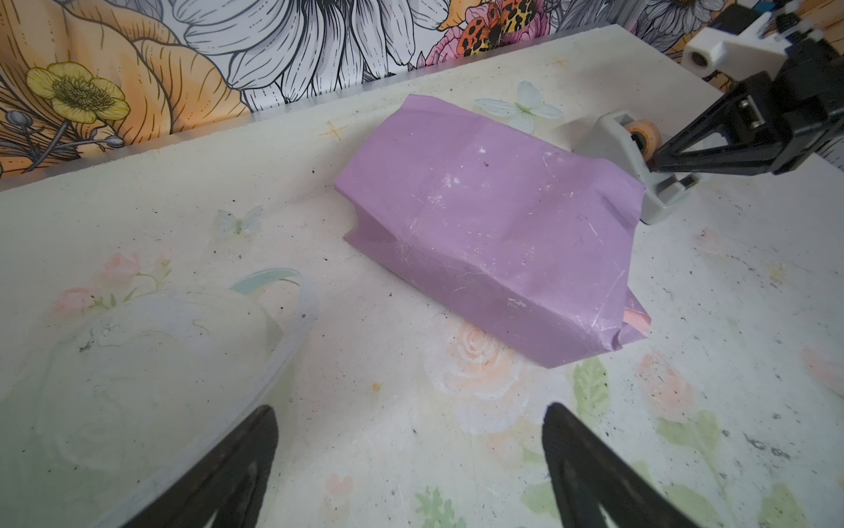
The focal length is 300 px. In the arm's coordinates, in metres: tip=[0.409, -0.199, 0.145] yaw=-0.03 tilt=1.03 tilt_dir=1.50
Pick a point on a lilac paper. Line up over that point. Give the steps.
Lilac paper: at (499, 221)
Where the gripper would land: (396, 443)
Error right in the image ≈ 0.066 m
Error up in the image ≈ 0.121 m
Image right, in the arm's axes = (cos(yaw), sin(yaw)) = (cos(-0.03), sin(-0.03)) = (1.000, -0.030)
Image up, in the arm's axes = (-sin(yaw), cos(yaw)) = (0.030, 1.000)
Move = error right × image right + error up × image up = 0.066 × (1.000, -0.030) + 0.121 × (0.030, 1.000) = (0.070, 0.119) m
Target = tip + move = (0.409, -0.199) + (0.070, 0.119) = (0.479, -0.080) m
Distance to move = √(0.070² + 0.119²) = 0.138 m
Lined up before moving (within 0.02 m)? 0.138 ≥ 0.02, so no
